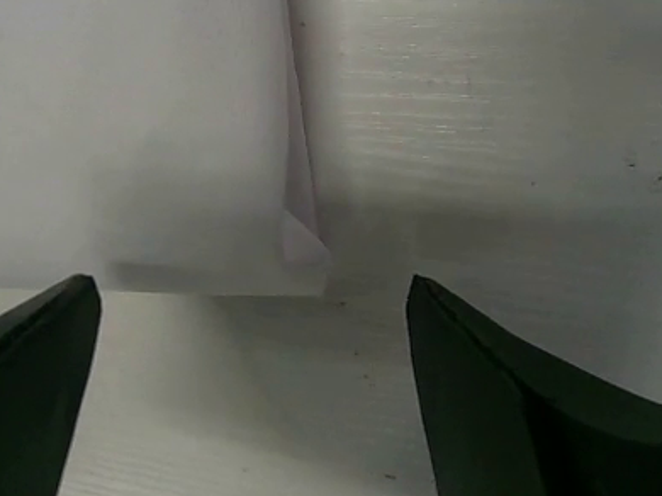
What is the depth value of the spot at pixel (294, 56)?
145 millimetres from the camera.
depth from camera for the spot at pixel (644, 153)
It's about 133 millimetres away.
The spot at pixel (38, 364) — depth?
Its depth is about 109 millimetres.
what depth is the spot at pixel (233, 135) at
Close to 157 millimetres.
Along the viewing direction, how far away is the spot at pixel (352, 488)?
189 millimetres or so.
How far does the spot at pixel (12, 452) lie from the point of view of this shot?
Around 100 millimetres.
Could you estimate how far the spot at pixel (479, 299) is from the camera?
It's roughly 155 millimetres from the lens.
How far is it from the spot at pixel (233, 135) over to the spot at pixel (38, 364)?
They're about 72 millimetres apart.
